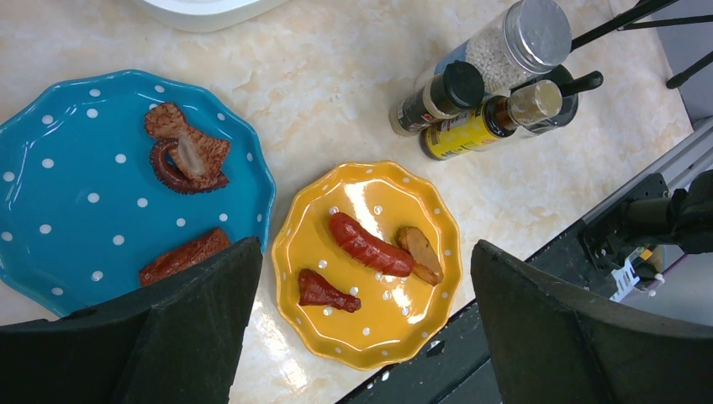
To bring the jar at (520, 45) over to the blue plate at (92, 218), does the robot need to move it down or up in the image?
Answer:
down
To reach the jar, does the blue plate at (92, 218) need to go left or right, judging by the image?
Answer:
right
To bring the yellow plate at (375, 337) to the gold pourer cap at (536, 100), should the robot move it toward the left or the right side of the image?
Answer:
right
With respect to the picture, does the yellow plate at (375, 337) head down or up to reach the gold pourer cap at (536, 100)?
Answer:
up
